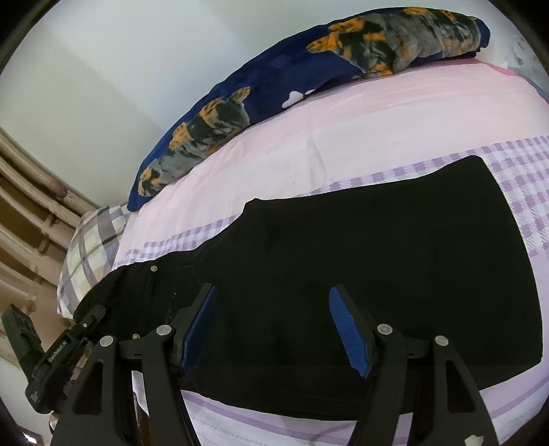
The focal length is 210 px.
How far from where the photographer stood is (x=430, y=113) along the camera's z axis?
0.649ft

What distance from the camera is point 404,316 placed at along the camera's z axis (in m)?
0.12

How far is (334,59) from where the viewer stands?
0.27 meters

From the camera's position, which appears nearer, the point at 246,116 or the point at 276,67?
the point at 276,67

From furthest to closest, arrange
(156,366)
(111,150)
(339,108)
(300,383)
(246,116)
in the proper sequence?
1. (111,150)
2. (246,116)
3. (339,108)
4. (300,383)
5. (156,366)

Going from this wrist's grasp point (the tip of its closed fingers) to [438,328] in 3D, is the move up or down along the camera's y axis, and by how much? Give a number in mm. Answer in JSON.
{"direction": "down", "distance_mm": 29}

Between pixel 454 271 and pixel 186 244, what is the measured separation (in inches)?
14.22

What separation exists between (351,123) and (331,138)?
0.135 ft

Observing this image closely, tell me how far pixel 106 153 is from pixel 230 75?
596 mm

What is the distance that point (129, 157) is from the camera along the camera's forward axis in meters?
0.61

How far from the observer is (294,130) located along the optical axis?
1.063 ft

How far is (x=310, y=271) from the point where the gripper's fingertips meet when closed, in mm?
47

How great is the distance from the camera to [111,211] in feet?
2.10

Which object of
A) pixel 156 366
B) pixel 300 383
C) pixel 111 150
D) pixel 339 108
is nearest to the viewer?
pixel 156 366

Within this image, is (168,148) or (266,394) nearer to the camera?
(266,394)

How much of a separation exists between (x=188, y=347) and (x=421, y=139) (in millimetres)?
292

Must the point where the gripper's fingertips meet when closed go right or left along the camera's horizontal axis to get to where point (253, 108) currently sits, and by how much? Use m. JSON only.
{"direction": "left", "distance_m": 0.041}

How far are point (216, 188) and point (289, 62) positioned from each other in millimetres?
268

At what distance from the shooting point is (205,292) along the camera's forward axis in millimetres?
96

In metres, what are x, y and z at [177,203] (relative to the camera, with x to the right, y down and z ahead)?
(-0.212, -0.062, 0.431)

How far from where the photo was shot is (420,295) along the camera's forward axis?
11.6 centimetres

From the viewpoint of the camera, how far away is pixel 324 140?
279mm

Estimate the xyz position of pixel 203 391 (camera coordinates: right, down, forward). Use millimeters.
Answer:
(-70, 160, 158)

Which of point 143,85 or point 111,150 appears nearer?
point 143,85

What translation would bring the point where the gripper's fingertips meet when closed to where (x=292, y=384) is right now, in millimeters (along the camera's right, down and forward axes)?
(13, 81, 3)

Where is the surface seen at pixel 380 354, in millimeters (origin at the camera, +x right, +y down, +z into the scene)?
(39, 45, 62)

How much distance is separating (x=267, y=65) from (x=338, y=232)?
33.7cm
